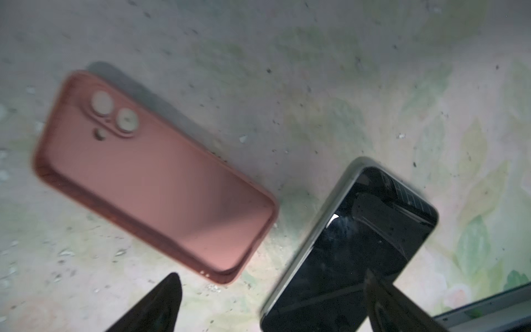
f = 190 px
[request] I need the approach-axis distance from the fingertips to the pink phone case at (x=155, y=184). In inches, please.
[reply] 2.1 inches
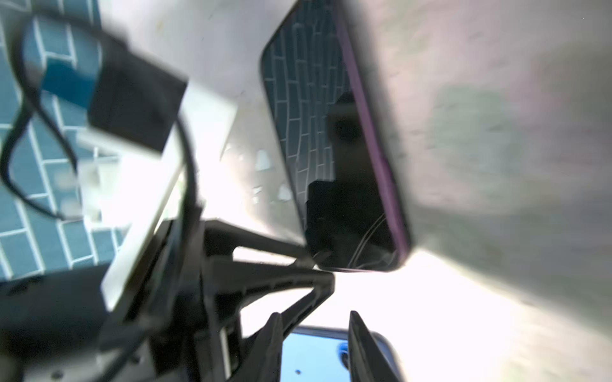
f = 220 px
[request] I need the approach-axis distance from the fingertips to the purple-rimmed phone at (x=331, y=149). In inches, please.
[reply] 2.9 inches
